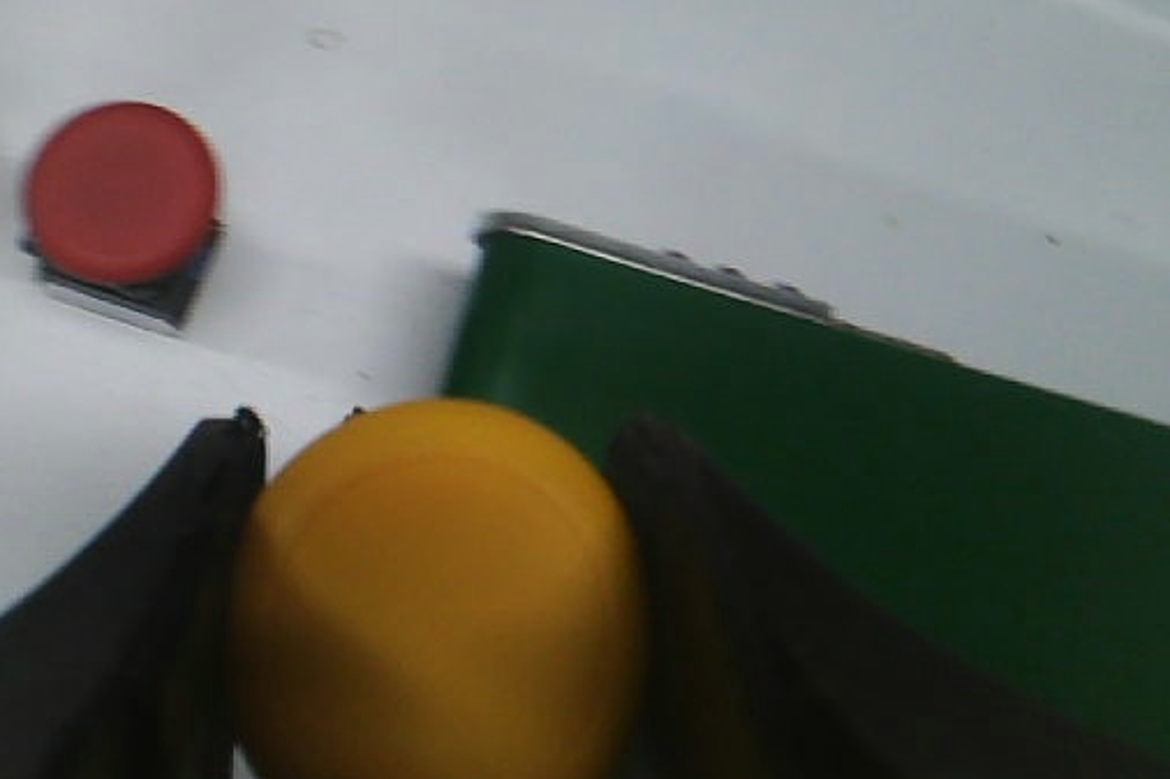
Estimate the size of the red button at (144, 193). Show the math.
Physical size ≈ 3.7 cm
Edge pixels: (26, 193), (218, 193)
Apparent size = 218 - 26 = 192 px
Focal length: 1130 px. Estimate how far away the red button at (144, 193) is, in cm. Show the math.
Distance from the camera = focal length × physical size / apparent size = 1130 × 3.7 / 192 = 21.8 cm
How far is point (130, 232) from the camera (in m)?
0.23
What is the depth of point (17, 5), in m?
0.31
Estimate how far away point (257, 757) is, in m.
0.10
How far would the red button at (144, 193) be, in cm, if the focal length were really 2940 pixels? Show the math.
Distance from the camera = focal length × physical size / apparent size = 2940 × 3.7 / 192 = 56.7 cm
